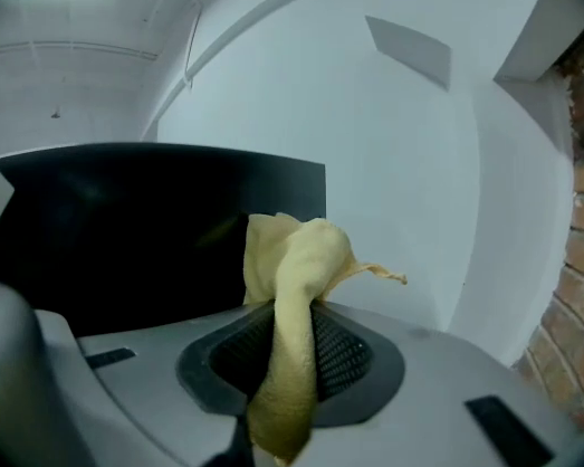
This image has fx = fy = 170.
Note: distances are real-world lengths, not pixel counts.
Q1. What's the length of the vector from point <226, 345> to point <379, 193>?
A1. approx. 18.7 inches

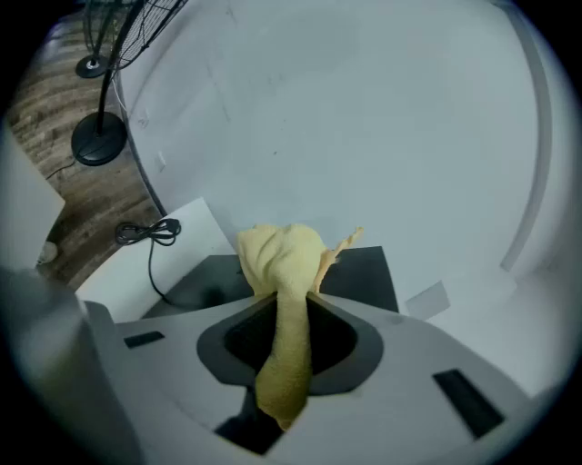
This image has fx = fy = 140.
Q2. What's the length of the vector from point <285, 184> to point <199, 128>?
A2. approx. 15.7 inches

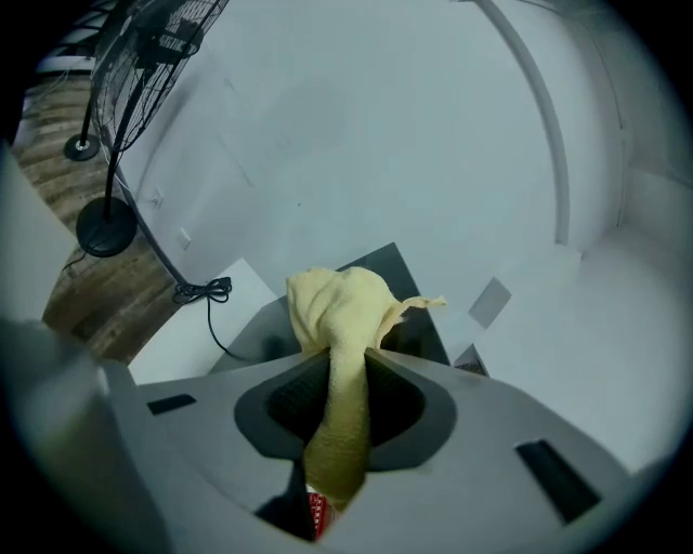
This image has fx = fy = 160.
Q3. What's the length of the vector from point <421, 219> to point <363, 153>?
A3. approx. 12.2 inches

